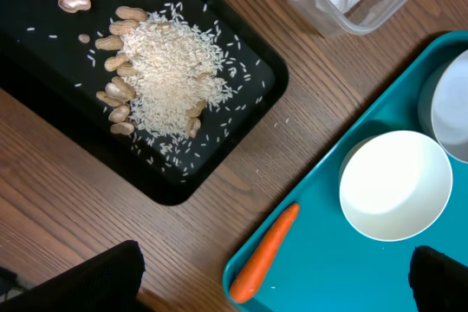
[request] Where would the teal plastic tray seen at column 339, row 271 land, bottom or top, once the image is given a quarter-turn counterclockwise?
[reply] Top.
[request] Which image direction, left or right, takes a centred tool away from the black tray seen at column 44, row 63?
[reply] Right.
